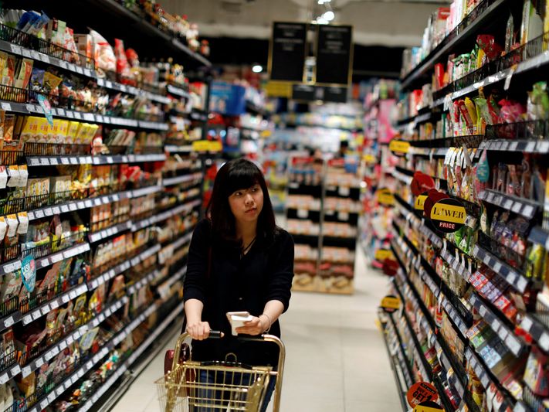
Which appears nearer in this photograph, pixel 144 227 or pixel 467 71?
pixel 467 71

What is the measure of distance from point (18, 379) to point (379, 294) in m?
6.56

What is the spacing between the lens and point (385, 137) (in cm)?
1118

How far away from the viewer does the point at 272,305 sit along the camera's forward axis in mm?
2889

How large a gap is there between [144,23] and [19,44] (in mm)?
1982

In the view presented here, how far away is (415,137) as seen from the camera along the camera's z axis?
5.87 meters

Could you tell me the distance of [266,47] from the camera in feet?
46.5

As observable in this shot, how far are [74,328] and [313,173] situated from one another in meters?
5.83

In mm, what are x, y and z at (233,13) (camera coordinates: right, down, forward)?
(-733, -3446, 11634)

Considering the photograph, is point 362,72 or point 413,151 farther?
point 362,72

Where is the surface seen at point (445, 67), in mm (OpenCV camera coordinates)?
(1282, -1038, 4873)

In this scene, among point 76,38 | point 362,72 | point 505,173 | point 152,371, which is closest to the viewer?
point 505,173

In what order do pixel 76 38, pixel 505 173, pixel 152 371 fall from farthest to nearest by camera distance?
1. pixel 152 371
2. pixel 76 38
3. pixel 505 173

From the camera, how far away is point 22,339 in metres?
3.59

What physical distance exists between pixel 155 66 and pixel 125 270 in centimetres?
203

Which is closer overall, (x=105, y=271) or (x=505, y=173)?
(x=505, y=173)

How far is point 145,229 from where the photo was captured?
19.0 feet

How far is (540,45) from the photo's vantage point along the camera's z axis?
7.95 feet

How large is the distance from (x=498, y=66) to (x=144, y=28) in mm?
3326

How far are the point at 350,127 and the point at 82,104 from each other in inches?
636

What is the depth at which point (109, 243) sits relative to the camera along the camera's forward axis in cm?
483

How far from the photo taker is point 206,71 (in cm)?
845

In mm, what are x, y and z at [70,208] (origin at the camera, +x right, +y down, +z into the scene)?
(-1241, 14, 3953)
